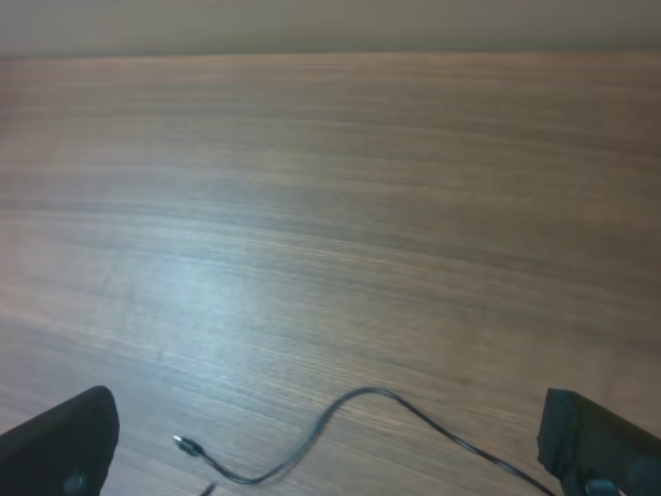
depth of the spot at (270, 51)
0.560 metres.
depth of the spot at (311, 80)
0.515 metres.
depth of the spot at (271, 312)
0.419 metres.
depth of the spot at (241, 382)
0.402 metres.
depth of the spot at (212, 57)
0.580 metres.
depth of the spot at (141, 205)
0.517 metres.
